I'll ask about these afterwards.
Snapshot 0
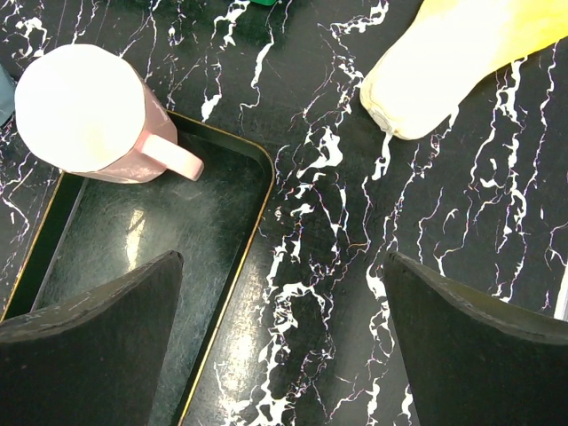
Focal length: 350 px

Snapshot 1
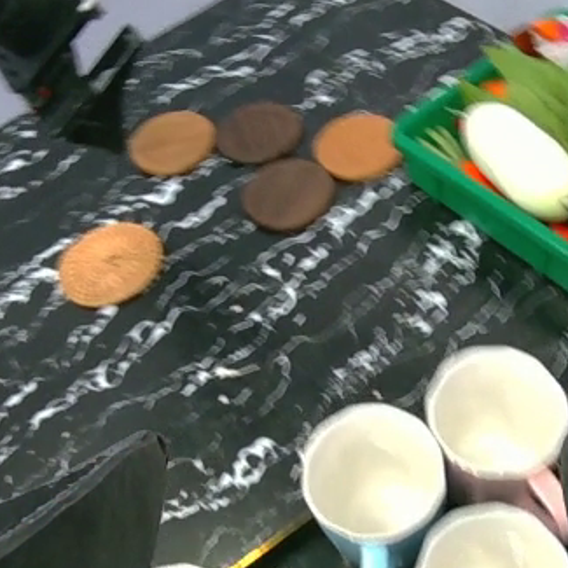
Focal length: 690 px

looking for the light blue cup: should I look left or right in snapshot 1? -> right
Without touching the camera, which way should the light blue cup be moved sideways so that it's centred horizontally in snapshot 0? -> right
